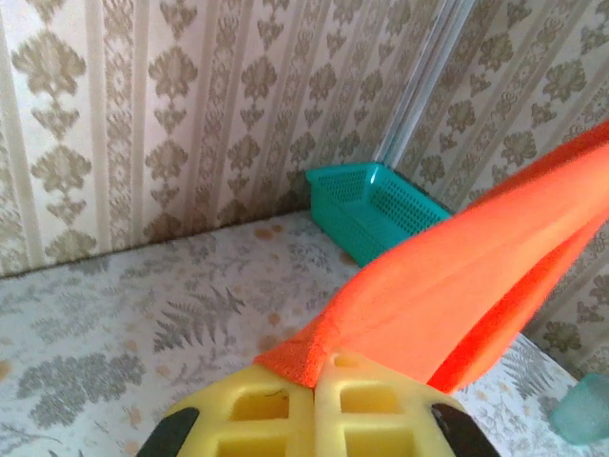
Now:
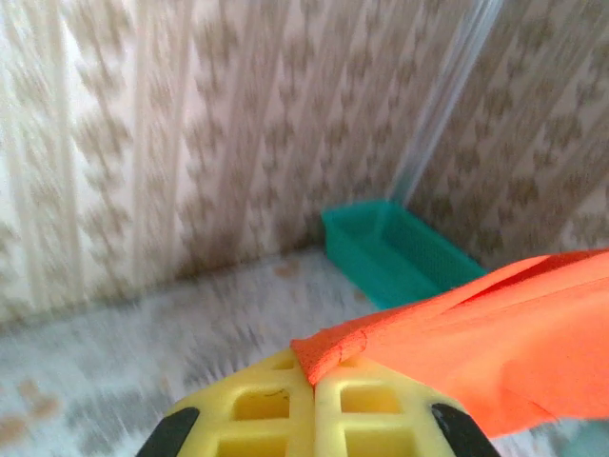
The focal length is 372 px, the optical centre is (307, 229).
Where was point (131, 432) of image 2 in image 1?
[94, 399]
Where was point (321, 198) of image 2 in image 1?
[305, 155]
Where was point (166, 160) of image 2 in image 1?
[129, 100]
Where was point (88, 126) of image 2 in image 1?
[28, 50]
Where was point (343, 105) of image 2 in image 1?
[330, 50]
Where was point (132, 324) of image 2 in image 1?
[98, 285]
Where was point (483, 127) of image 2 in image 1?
[479, 79]
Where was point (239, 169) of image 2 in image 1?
[214, 117]
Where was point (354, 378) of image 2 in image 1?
on the gripper
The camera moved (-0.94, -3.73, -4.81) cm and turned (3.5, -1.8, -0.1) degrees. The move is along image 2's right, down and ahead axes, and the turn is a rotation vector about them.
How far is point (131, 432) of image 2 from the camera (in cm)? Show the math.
Same point in image 1: (94, 399)
Lens distortion: small
Corrected for the turn = (94, 399) rotated by (-3.5, 1.8, 0.1) degrees = (103, 424)
Disparity in x = 103 − 131 = -28 px
Pixels from centre = 103 − 307 = -204 px
Depth = (focal length × move right − pixels from centre × move ahead) / disparity = (372 × (-0.94) − (-204) × (-4.81)) / (-28) = (-349.68 − 981.24) / (-28) = -1330.92 / (-28) = 47.5 cm
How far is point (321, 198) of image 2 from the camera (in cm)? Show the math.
Same point in image 1: (305, 155)
Lens distortion: small
Corrected for the turn = (305, 155) rotated by (-3.5, 1.8, 0.1) degrees = (317, 178)
Disparity in y = 178 − 198 = -20 px
Pixels from centre = 178 − 229 = -51 px
Depth = (focal length × move down − pixels from centre × move ahead) / disparity = (372 × (-3.73) − (-51) × (-4.81)) / (-20) = (-1387.56 − 245.31) / (-20) = -1632.87 / (-20) = 81.6 cm
